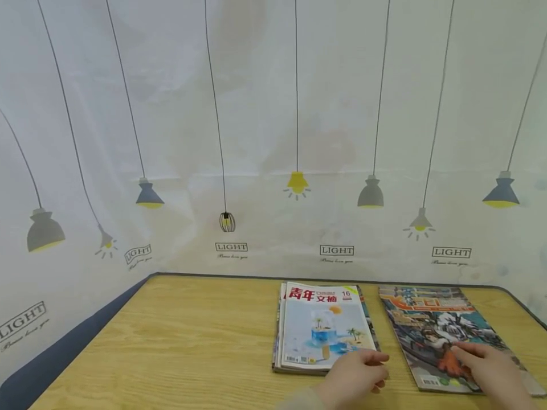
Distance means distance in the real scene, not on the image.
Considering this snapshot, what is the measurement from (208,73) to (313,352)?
0.690 meters

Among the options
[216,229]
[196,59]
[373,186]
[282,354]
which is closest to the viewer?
[282,354]

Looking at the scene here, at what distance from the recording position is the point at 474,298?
28.47 inches

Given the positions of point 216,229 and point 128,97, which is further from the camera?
point 216,229

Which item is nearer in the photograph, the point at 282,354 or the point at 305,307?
the point at 282,354

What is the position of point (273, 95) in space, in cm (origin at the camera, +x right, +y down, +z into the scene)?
(0.0, -27.8, 65.1)

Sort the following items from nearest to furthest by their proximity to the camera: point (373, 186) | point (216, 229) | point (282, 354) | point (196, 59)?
point (282, 354) < point (196, 59) < point (373, 186) < point (216, 229)

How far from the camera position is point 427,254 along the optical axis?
2.471 feet

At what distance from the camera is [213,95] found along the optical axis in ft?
2.159

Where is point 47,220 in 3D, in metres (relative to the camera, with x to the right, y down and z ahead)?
(-0.424, 0.032, 0.535)

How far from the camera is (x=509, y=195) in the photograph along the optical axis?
66.2cm

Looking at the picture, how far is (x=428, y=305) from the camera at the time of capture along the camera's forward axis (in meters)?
0.698

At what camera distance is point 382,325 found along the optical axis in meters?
0.635

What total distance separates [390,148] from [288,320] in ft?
1.657

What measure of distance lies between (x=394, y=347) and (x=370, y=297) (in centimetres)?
15.6

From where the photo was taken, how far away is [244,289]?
2.626 ft

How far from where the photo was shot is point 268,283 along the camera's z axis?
32.24 inches

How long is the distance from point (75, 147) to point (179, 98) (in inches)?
9.85

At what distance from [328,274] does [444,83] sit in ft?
1.910

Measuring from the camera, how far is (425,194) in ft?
2.308

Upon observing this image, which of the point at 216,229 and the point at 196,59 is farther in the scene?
the point at 216,229

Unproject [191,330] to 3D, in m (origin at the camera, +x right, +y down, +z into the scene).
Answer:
(-0.189, 0.323, 0.661)

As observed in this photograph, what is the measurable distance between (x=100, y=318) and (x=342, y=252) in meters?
0.634
